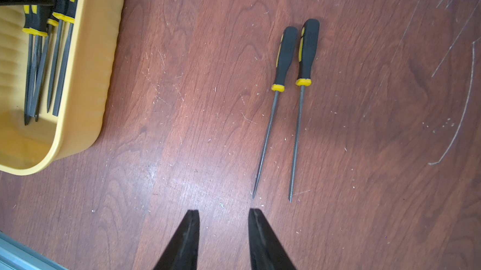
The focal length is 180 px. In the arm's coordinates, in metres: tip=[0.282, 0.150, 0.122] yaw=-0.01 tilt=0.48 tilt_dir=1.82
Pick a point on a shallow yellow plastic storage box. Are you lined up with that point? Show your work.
Shallow yellow plastic storage box: pixel (14, 147)
Going straight down, the gripper lands at: (240, 165)
Error right in the image ≈ -0.265 m
Error up in the image ≈ 0.015 m
Image right, in the arm's axes = (cos(yaw), sin(yaw)) = (cos(-0.01), sin(-0.01)) = (1.000, -0.010)
Image up, in the arm's axes = (-sin(yaw), cos(yaw)) = (0.010, 1.000)
Move = error right × image right + error up × image up = -0.265 × (1.000, -0.010) + 0.015 × (0.010, 1.000) = (-0.265, 0.018) m
Goal = tip + move = (0.282, 0.150) + (-0.265, 0.018) = (0.017, 0.168) m
Length of the move = √((-0.265)² + 0.018²) = 0.266 m
Lined up (within 0.02 m)? 0.266 ≥ 0.02, so no
